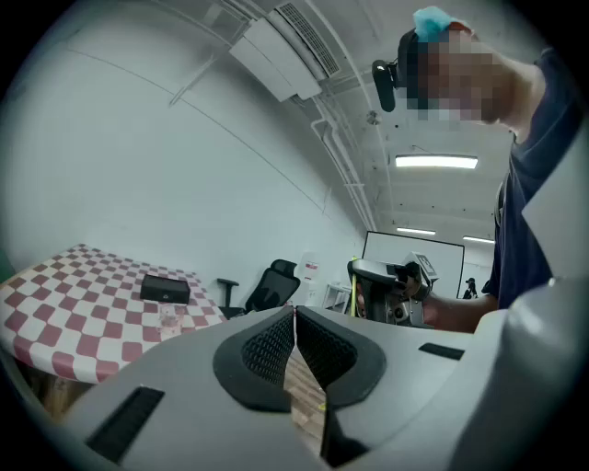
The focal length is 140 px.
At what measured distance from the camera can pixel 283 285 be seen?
1.369m

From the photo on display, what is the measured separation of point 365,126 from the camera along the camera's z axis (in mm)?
1952

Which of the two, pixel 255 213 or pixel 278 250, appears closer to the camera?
pixel 255 213

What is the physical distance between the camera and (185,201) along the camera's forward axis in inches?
37.68

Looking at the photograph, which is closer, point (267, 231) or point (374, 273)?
point (374, 273)

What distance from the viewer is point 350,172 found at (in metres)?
2.215

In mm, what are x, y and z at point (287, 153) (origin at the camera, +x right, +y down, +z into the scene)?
(-90, -1129, 1723)

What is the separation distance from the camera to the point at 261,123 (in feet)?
4.463

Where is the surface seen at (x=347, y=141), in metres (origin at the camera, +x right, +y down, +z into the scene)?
(0.847, -1.516, 1.884)

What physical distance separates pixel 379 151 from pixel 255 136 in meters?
2.542

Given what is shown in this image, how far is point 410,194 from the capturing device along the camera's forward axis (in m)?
3.080

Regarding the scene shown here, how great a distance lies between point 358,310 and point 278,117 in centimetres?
217.9

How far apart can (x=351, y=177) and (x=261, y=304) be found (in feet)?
7.993

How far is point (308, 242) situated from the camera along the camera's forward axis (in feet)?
7.536

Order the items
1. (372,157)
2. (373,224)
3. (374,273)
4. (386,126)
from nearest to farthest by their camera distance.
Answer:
(374,273) → (386,126) → (372,157) → (373,224)

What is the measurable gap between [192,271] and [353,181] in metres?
2.736

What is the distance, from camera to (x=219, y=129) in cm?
104.1
